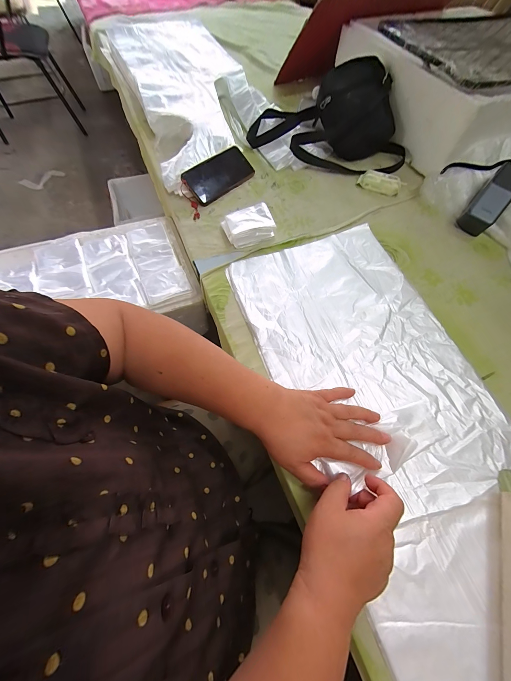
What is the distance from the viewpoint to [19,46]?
1242mm

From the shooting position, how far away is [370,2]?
61.6 centimetres

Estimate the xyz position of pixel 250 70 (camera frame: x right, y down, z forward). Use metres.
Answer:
(-0.017, -0.850, 0.806)

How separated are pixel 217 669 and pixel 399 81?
100.6cm

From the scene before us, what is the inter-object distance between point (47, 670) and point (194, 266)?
0.486 m

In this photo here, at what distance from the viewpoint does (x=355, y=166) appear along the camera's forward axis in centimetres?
62.5

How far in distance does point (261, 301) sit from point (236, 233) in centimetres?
14.9

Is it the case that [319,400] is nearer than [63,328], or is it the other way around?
[63,328]

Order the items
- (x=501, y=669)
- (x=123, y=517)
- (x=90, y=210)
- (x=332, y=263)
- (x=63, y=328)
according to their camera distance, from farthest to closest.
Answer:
(x=90, y=210), (x=332, y=263), (x=501, y=669), (x=63, y=328), (x=123, y=517)

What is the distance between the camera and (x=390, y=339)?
16.46 inches

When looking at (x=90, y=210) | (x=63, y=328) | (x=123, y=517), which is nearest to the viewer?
(x=123, y=517)

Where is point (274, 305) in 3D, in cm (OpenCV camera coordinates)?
(3.2, -6.0, 44.4)

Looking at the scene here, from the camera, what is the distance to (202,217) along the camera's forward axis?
542 millimetres

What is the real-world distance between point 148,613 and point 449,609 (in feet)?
1.048

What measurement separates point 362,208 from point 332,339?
332 mm

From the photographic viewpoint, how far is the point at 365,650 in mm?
266

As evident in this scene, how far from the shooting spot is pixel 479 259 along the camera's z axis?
50.3 centimetres

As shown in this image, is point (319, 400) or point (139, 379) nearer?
point (139, 379)

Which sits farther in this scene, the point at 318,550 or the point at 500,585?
the point at 500,585

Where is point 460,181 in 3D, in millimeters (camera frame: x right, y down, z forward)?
(438, -339, 545)

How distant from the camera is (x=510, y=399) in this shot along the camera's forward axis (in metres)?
0.389

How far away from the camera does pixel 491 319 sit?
0.446 meters

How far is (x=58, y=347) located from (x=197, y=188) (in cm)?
47.8
